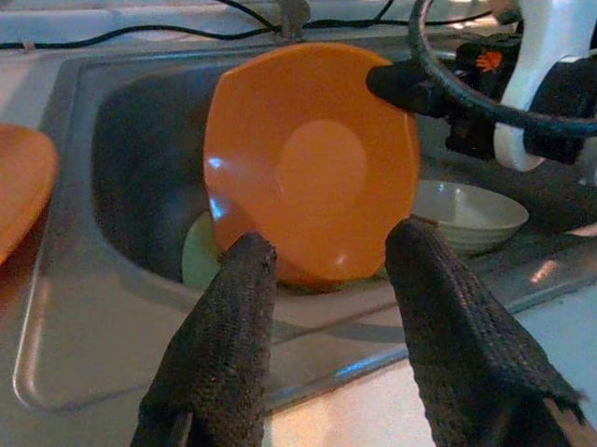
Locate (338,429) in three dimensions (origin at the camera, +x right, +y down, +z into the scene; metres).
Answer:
(0.012, 0.063, 0.117)

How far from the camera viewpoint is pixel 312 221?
301 millimetres

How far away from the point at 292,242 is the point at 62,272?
0.17 m

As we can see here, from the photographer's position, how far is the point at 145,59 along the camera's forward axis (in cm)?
39.4

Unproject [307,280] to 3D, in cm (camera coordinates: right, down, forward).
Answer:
(0.5, 4.2, 29.8)

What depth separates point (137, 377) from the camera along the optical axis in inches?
4.89

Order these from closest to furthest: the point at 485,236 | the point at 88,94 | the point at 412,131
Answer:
the point at 412,131
the point at 88,94
the point at 485,236

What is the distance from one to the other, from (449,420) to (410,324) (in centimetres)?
2.2

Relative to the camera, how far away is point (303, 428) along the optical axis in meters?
0.12

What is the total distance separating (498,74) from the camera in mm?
207

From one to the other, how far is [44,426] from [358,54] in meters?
0.26

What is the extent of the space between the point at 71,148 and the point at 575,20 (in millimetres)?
298

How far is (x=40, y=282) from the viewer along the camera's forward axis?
6.21 inches

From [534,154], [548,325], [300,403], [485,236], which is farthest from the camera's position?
[485,236]

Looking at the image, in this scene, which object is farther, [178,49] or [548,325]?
[178,49]

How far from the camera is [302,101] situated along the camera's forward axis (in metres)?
0.29

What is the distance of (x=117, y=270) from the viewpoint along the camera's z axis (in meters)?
0.17

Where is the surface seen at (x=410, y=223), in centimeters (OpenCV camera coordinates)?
(2.7, -0.1, 9.4)

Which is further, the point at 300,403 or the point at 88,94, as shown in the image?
the point at 88,94

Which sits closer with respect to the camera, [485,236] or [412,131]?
[412,131]

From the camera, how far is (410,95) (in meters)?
0.23

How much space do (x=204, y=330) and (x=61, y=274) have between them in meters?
0.13

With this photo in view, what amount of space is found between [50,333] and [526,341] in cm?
15.1
